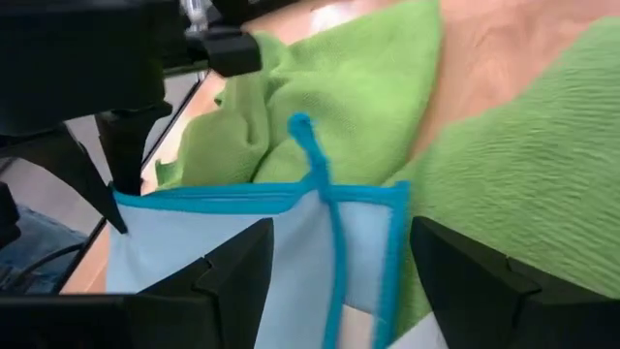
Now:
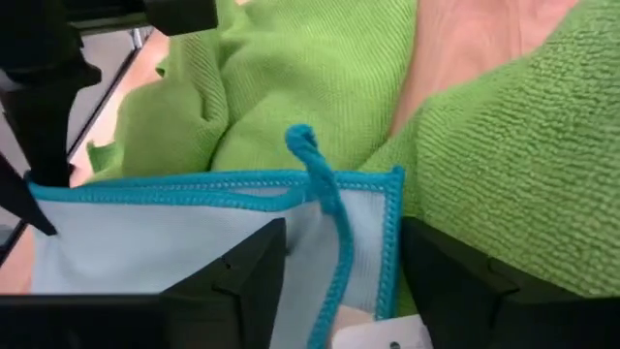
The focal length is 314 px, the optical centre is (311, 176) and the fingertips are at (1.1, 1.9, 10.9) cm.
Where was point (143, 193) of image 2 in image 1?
[193, 201]
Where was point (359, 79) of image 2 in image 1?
[384, 112]
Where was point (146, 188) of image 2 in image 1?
[195, 197]
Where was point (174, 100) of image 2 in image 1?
[226, 126]
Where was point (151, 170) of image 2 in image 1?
[204, 182]
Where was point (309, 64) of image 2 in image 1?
[341, 98]
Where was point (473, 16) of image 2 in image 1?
[491, 58]
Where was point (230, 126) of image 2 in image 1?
[270, 149]
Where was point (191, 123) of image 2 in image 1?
[237, 146]
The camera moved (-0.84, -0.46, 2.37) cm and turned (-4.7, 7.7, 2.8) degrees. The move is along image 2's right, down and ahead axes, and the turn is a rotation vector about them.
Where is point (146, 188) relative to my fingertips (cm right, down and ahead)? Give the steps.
Match in image 1: (195, 197)
Lens distortion: small
With the camera's turn undone = (195, 197) rotated by (4.7, -7.7, -2.8) degrees = (145, 179)
Parallax in y = 179 - 188 = -9 px, too small to triangulate
Depth by eye ≈ 12.9 cm
Right of the camera = (x - centre x) × depth / focal length = (146 - 311) × 12.9 / 314 = -6.8 cm
Down from the camera = (y - centre y) × depth / focal length = (188 - 176) × 12.9 / 314 = 0.5 cm
Offset = (right, down, depth) - fingertips = (-6.8, 0.5, 12.9) - (1.1, 1.9, 10.9) = (-7.9, -1.4, 2.0) cm
If I closed now, would that point be between the fingertips? no
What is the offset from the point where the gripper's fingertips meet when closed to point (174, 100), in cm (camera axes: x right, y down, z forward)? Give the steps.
Match in image 1: (226, 126)
Lens distortion: small
With the camera's turn undone = (226, 126) rotated by (4.7, -7.7, -2.8) degrees = (174, 102)
Parallax in y = 102 - 100 = 2 px, too small to triangulate
Depth by eye ≈ 14.4 cm
Right of the camera = (x - centre x) × depth / focal length = (174 - 311) × 14.4 / 314 = -6.3 cm
Down from the camera = (y - centre y) × depth / focal length = (100 - 176) × 14.4 / 314 = -3.5 cm
Offset = (right, down, depth) - fingertips = (-6.3, -3.5, 14.4) - (1.1, 1.9, 10.9) = (-7.4, -5.4, 3.5) cm
If I closed now, would that point be between the fingertips? no
